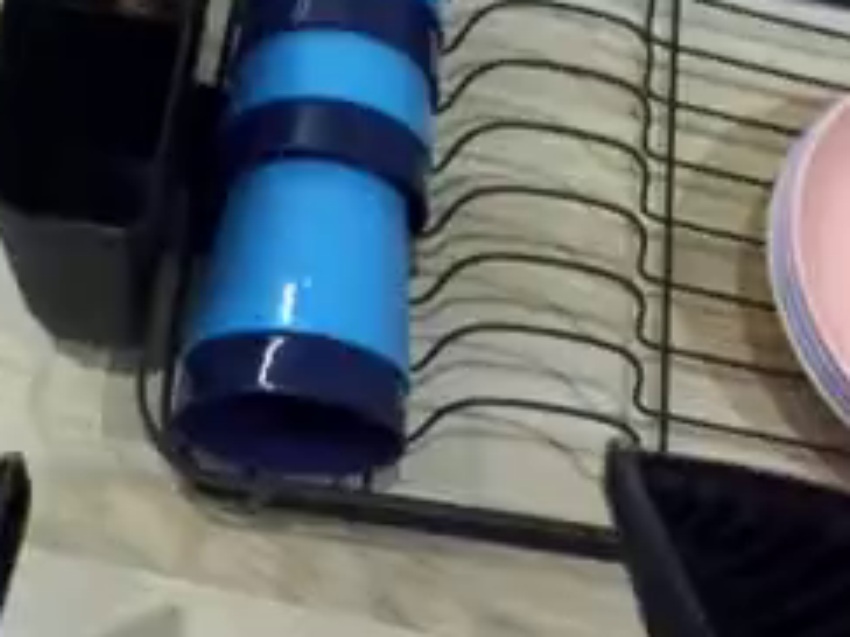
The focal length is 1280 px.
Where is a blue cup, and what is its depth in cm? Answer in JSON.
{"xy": [295, 362], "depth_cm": 37.7}
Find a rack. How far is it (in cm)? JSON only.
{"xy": [638, 71], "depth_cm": 54.4}
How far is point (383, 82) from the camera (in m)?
0.418
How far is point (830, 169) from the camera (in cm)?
49.1
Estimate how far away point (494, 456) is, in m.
0.477
